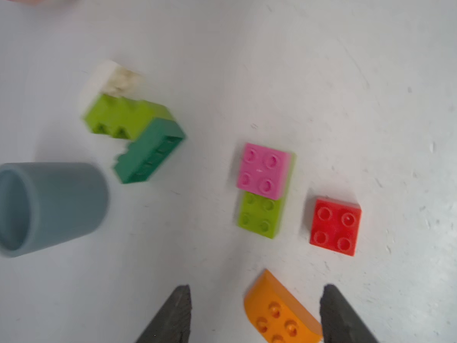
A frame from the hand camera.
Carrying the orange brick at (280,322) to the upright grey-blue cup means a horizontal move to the left in the frame.
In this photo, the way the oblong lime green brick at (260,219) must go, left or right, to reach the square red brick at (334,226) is right.
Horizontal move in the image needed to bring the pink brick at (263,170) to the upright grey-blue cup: left.
